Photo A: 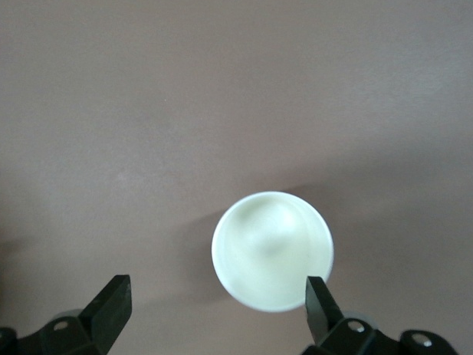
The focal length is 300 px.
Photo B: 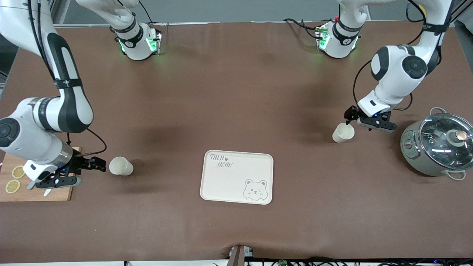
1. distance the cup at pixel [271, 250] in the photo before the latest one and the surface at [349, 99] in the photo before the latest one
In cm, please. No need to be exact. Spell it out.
Fifteen centimetres.
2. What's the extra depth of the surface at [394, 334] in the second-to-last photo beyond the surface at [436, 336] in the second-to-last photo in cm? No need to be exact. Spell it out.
Seventeen centimetres.
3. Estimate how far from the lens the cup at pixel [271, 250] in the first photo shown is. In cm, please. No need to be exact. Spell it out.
Twenty-six centimetres.
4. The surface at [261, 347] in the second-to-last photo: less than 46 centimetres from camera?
Yes.
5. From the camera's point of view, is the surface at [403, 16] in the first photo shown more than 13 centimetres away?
Yes.
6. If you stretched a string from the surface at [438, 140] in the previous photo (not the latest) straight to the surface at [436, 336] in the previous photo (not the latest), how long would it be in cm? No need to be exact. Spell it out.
Twenty-two centimetres.
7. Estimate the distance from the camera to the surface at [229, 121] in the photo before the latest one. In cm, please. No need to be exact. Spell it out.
Twenty-seven centimetres.
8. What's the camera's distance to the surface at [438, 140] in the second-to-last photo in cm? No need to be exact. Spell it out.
Twenty-seven centimetres.
